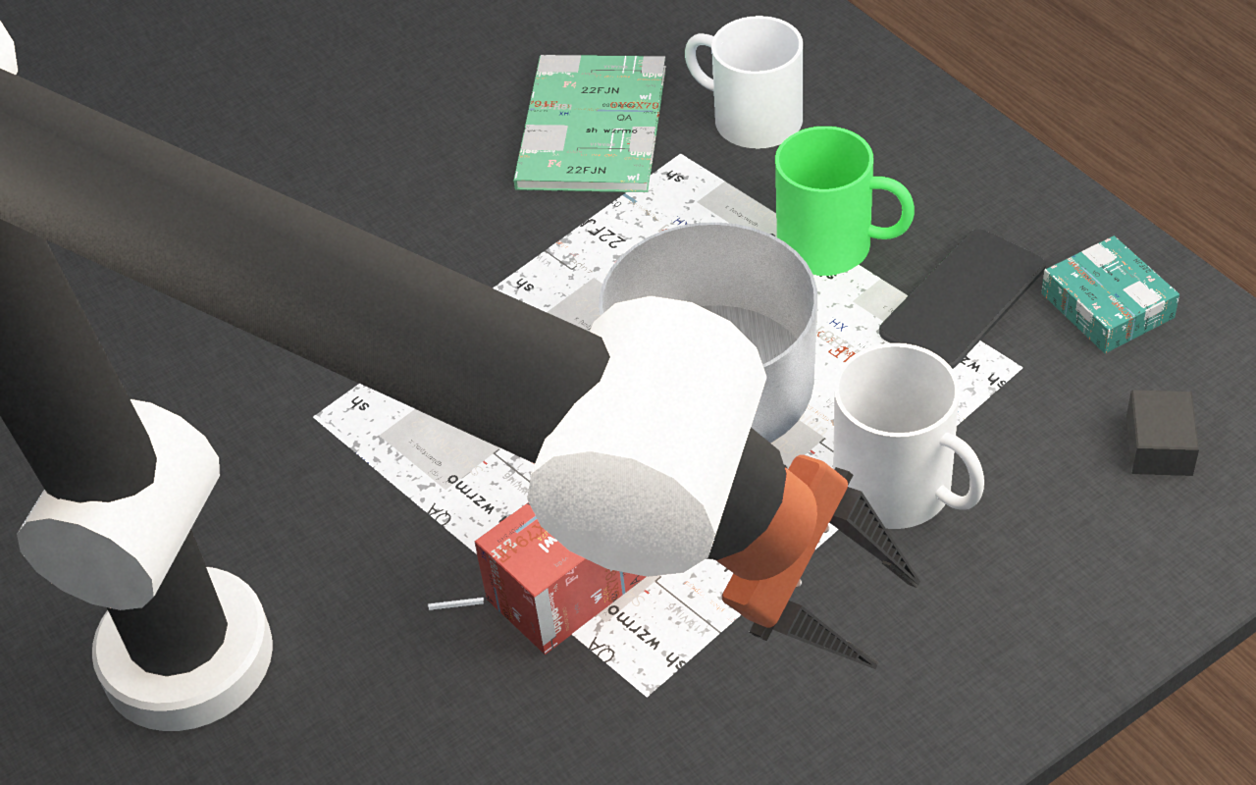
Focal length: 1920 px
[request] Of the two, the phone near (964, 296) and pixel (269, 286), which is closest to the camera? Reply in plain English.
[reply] When the phone near (964, 296) and pixel (269, 286) are compared by distance to the camera, the closer is pixel (269, 286).
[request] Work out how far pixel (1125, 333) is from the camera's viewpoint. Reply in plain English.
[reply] Pixel (1125, 333) has a depth from the camera of 5.1 feet.
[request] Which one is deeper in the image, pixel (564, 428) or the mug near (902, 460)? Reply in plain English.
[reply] Between the mug near (902, 460) and pixel (564, 428), the greater distance from the camera belongs to the mug near (902, 460).
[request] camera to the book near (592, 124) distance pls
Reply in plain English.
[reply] The estimated depth of the book near (592, 124) from the camera is 5.8 feet.
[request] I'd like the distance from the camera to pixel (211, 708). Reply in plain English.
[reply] From the look of it, pixel (211, 708) is 4.5 feet from the camera.
